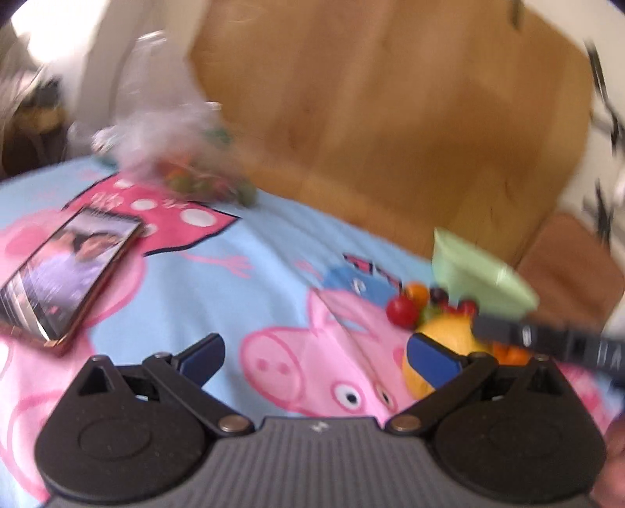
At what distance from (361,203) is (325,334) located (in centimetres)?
33.3

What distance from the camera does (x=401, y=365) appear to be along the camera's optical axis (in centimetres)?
20.8

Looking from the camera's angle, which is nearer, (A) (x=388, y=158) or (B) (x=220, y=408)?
(B) (x=220, y=408)

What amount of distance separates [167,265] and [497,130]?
49.0 centimetres

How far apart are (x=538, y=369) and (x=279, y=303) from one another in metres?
0.183

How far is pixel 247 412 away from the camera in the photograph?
0.135m

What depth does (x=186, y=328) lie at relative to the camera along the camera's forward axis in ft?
0.539

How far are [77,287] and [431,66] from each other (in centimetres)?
51.6

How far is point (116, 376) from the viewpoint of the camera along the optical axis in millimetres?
69

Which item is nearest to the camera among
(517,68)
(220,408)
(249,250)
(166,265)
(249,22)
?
(220,408)

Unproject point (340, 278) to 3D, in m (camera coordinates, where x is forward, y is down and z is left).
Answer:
(0.289, 0.010, -0.020)

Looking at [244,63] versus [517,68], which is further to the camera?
[244,63]

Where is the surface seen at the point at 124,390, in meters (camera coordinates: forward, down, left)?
(0.063, 0.034, 0.055)

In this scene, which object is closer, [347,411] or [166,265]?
[347,411]

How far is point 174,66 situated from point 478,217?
1.685ft

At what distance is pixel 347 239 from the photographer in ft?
1.273

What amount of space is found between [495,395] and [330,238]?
1.021 feet

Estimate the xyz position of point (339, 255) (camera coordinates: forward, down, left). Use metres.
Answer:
(0.336, -0.015, -0.023)

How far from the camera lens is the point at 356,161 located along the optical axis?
0.463 metres

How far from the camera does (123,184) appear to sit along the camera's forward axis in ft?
0.942

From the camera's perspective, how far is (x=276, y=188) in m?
0.473

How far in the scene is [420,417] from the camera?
61 millimetres

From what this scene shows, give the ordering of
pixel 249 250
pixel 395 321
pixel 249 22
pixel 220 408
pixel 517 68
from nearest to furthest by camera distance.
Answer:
pixel 220 408 < pixel 395 321 < pixel 249 250 < pixel 517 68 < pixel 249 22
